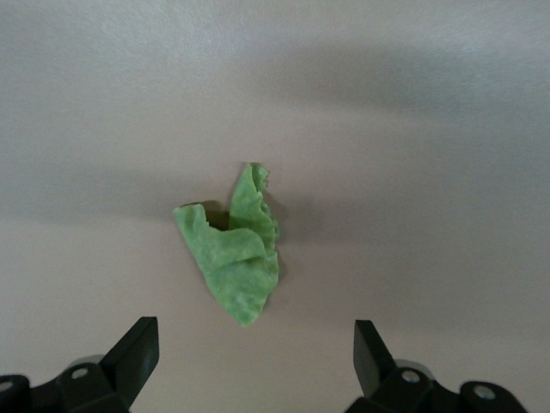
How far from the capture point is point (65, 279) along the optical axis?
0.28m

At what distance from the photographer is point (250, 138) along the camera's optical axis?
0.23 m

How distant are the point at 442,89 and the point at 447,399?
18.8 centimetres

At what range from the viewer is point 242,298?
0.28 m

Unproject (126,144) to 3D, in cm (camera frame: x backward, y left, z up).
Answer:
(-23.2, 10.6, 4.6)

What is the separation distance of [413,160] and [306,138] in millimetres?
79

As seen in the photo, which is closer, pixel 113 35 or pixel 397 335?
pixel 113 35

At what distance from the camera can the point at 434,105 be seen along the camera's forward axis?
22.1 cm

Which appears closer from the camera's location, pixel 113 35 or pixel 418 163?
pixel 113 35

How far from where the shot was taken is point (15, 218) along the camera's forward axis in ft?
0.84

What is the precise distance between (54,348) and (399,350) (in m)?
0.33

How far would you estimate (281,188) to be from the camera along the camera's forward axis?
0.808 feet

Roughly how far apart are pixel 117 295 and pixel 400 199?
248mm

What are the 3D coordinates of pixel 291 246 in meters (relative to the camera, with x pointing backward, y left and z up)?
(-0.267, -0.011, -0.029)

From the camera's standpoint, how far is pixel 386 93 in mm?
218

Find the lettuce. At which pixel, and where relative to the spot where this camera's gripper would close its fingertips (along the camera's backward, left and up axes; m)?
[234,249], offset (-0.074, 0.021, 0.034)

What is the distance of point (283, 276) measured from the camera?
0.28 meters

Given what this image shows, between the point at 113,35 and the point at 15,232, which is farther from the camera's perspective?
the point at 15,232
